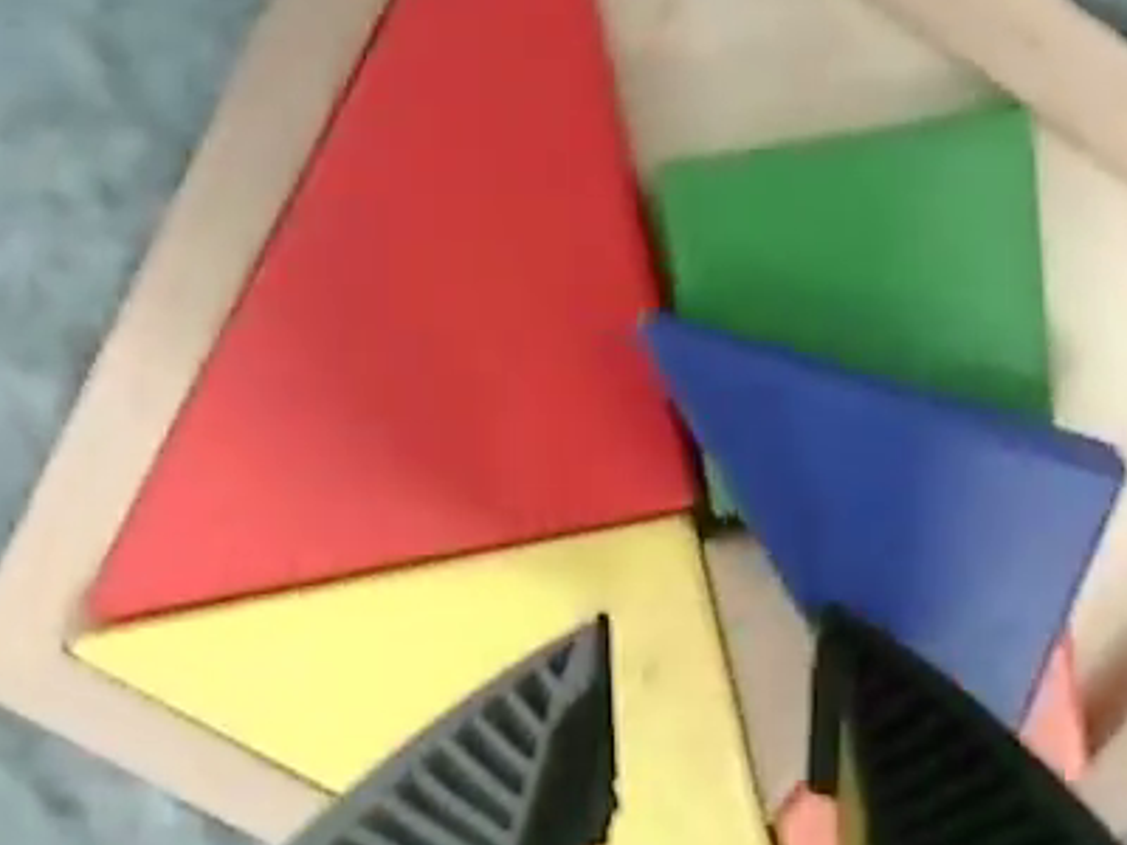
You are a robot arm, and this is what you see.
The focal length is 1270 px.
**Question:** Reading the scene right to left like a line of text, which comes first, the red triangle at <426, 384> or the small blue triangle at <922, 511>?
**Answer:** The small blue triangle.

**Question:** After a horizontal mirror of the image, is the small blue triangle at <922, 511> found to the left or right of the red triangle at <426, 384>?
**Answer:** Left.

